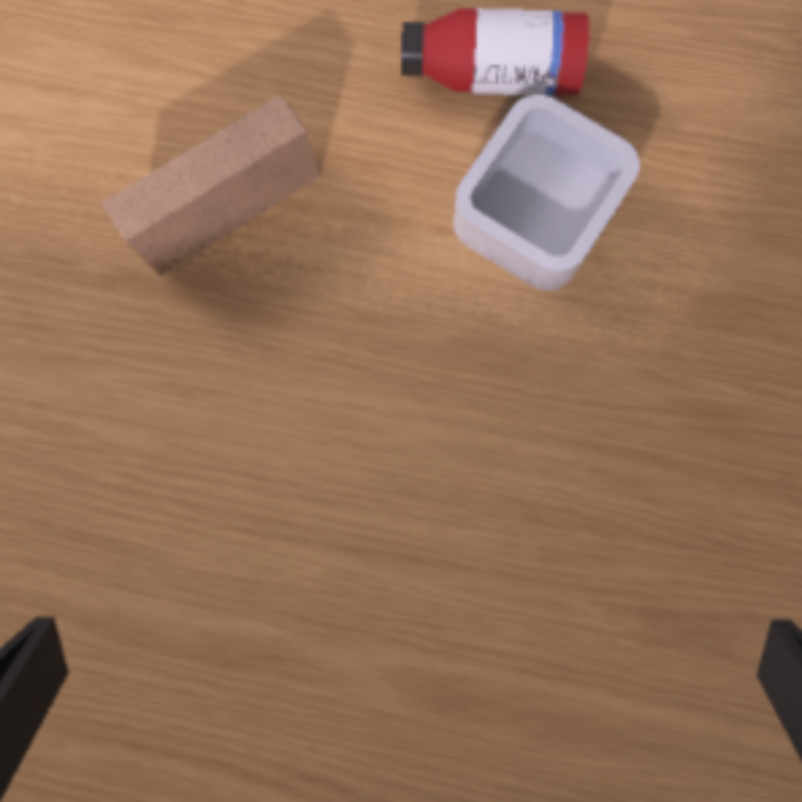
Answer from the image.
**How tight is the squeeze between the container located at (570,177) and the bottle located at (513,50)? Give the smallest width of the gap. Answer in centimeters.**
1.1

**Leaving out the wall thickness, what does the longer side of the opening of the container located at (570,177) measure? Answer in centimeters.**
7.4

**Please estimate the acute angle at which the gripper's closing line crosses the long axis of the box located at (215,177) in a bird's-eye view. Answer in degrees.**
34

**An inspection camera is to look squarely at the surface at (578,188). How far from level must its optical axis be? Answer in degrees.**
90

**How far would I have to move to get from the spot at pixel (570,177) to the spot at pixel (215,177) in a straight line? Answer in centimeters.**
20.8

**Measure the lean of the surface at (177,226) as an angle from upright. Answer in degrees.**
1

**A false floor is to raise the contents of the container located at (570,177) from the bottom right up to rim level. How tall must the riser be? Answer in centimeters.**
2.6

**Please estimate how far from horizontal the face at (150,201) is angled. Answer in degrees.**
0

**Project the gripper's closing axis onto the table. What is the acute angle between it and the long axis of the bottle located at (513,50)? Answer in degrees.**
3

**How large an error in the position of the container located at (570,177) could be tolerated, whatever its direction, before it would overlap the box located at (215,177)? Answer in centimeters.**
8.7

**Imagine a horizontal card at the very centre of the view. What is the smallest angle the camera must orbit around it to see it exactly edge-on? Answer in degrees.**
79

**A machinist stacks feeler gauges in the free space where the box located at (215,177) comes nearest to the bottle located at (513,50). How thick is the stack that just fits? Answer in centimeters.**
7.3

